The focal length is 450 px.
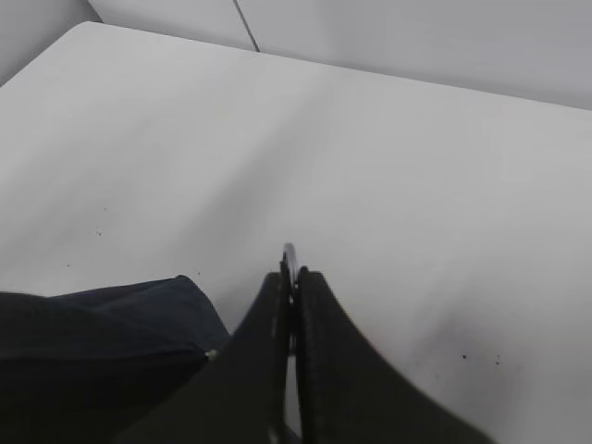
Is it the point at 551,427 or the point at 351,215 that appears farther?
the point at 351,215

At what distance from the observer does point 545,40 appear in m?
0.283

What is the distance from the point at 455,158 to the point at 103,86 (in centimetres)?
45.0

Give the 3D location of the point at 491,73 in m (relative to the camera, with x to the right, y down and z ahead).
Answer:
(0.137, -0.093, 0.324)

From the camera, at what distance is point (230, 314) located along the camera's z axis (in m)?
0.296

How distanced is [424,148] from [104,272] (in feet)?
0.859

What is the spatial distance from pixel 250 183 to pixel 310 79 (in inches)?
4.88

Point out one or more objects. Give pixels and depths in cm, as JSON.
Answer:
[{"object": "white table", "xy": [416, 184], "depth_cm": 29.8}]

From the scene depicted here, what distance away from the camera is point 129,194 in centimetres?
40.7

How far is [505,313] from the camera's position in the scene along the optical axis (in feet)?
0.755

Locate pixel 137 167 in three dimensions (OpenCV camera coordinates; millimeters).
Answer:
(-151, -35, 429)

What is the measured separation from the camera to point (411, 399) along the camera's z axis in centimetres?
6.6

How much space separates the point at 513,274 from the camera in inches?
9.45

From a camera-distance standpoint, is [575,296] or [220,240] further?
[220,240]

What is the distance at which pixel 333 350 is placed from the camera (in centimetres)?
8.0

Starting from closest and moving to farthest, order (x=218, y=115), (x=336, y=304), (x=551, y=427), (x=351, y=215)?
(x=336, y=304) → (x=551, y=427) → (x=351, y=215) → (x=218, y=115)

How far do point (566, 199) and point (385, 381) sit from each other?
23.1 centimetres

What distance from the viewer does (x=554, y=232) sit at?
24.6 cm
